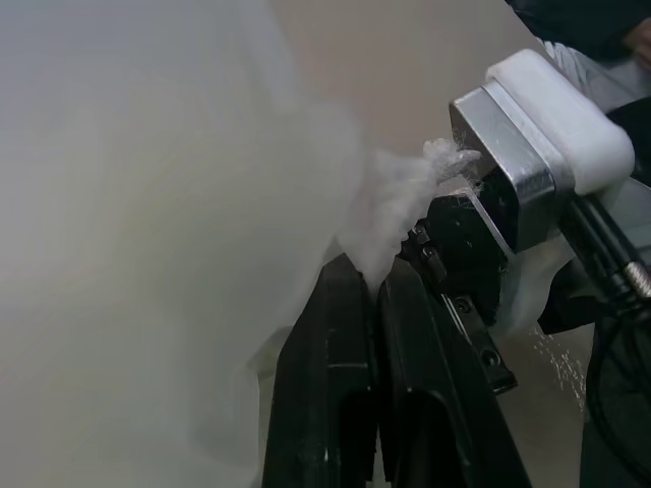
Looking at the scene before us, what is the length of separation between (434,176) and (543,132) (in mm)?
26

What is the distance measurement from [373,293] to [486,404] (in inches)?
1.02

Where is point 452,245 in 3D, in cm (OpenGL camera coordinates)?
(4.0, 0.0, -12.7)

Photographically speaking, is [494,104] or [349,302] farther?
[494,104]

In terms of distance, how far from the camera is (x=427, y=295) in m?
0.069

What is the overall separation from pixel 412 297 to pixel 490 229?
5.5 centimetres

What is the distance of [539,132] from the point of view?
0.294 ft

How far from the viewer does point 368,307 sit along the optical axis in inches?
2.80

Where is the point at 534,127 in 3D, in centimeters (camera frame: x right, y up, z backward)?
(4.8, 2.7, -9.1)

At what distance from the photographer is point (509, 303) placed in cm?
13.5

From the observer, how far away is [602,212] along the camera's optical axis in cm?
8.7

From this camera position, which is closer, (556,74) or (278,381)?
(278,381)

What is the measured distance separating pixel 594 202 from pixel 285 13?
0.244 metres

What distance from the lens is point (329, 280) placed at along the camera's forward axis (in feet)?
0.240

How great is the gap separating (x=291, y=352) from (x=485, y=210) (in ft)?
0.231

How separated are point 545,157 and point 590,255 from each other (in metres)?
0.024

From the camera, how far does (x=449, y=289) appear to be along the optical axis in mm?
128

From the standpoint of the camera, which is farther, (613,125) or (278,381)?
(613,125)

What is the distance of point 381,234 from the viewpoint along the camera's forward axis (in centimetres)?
8.0

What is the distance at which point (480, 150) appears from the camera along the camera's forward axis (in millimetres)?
95

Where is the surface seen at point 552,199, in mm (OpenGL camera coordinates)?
(50, 10, -88)
